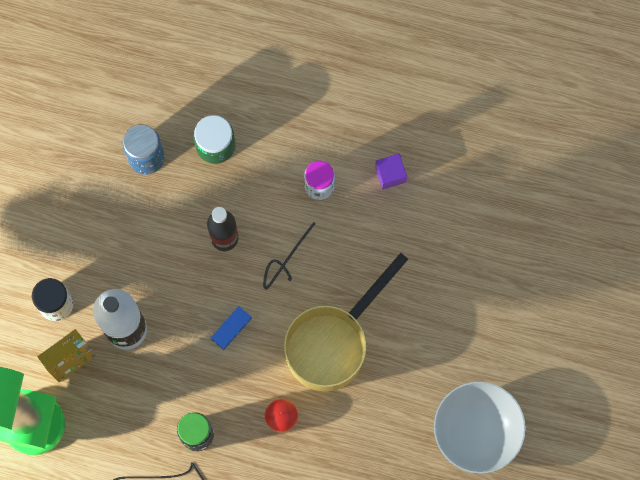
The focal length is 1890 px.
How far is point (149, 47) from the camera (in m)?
4.152
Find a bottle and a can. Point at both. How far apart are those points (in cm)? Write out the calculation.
Bottle: at (222, 229), depth: about 389.4 cm
Can: at (52, 299), depth: about 392.4 cm
Offset in the image plane: about 38.3 cm
Depth offset = 392.4 - 389.4 = 3.0 cm
Total distance = sqrt(offset in the image plane^2 + depth offset^2) = sqrt(38.3^2 + 3.0^2) = 38.4 cm
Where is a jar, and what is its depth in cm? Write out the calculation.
Pixel: (143, 149)
Opposite edges: (126, 156), (160, 142)
Size in the image = sqrt((160 - 126)^2 + (156 - 142)^2) = 37 px
Actual size: about 7.7 cm
Depth = focal length * actual size / size in the image = 1890 * 7.7 / 37 = 393.3 cm
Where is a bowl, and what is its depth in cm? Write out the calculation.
Pixel: (479, 427)
Opposite edges: (434, 427), (524, 427)
Size in the image = 524 - 434 = 90 px
Actual size: about 18.7 cm
Depth = focal length * actual size / size in the image = 1890 * 18.7 / 90 = 392.7 cm
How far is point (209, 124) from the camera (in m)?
4.012
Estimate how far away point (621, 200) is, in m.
4.080
